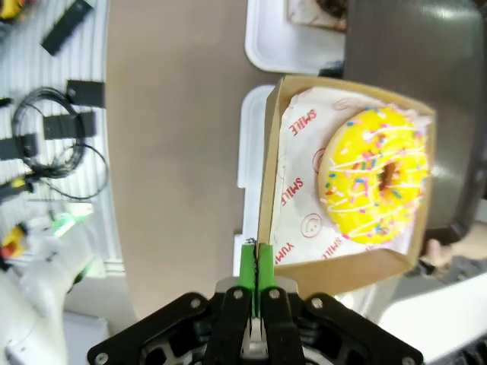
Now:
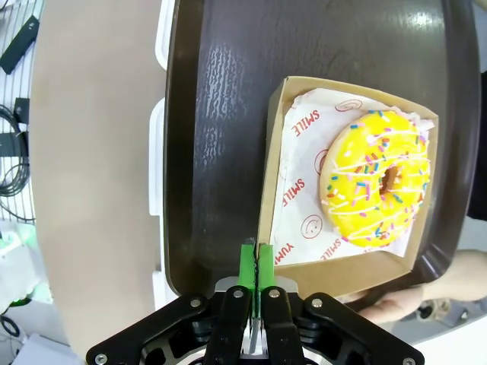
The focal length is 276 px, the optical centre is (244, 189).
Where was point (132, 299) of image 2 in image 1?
[208, 262]
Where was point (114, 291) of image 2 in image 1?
[192, 257]
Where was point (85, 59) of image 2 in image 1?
[168, 48]
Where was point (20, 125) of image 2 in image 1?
[74, 107]
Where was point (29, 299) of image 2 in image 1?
[80, 277]
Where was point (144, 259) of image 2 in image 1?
[225, 225]
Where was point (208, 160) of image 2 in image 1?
hidden
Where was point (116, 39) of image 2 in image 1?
[200, 31]
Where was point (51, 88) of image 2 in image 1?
[131, 74]
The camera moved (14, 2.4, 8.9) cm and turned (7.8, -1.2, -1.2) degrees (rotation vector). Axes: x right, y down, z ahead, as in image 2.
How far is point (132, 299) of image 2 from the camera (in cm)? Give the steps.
Match in image 1: (208, 262)
Lens distortion: too large to triangulate
Estimated depth ≈ 45.7 cm
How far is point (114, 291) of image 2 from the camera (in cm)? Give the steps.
Match in image 1: (192, 257)
Lens distortion: too large to triangulate
Estimated depth ≈ 45.1 cm
